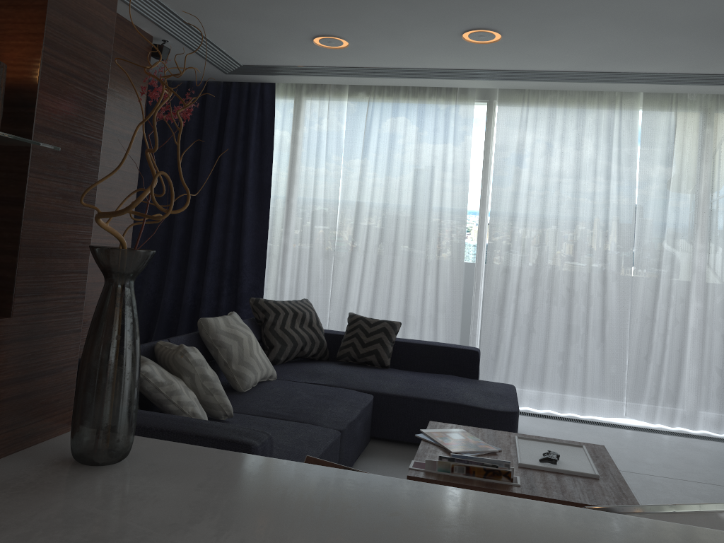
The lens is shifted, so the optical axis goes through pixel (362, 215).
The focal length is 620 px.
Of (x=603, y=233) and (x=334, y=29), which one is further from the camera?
(x=603, y=233)

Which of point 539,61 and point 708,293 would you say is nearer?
point 539,61

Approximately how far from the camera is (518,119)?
513cm

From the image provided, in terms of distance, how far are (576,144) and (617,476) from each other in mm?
3073

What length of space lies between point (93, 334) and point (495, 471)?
2741 mm

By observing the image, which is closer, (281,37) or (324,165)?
(281,37)

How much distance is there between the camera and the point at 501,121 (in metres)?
5.14

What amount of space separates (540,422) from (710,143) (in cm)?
249

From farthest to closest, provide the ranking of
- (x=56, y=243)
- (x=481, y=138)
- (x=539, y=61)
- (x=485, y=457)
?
(x=481, y=138) > (x=539, y=61) > (x=485, y=457) > (x=56, y=243)

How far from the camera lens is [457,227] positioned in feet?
17.1

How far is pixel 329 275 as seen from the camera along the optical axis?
17.7ft

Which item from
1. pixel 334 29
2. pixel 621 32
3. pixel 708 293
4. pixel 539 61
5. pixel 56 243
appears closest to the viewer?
pixel 56 243

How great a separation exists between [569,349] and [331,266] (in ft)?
6.70

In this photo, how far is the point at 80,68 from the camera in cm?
109

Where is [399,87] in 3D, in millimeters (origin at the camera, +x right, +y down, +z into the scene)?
(319, -1105, 5374)

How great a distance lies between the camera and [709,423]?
184 inches

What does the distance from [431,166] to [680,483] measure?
9.44ft

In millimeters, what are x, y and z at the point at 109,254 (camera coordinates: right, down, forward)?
(-2146, 327, 5316)

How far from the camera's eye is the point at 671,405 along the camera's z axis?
4.70 metres

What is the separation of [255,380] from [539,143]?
3016 mm

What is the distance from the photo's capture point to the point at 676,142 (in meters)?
4.87

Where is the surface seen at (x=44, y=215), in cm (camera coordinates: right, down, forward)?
(-52, 0, 103)

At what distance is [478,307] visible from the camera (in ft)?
17.0
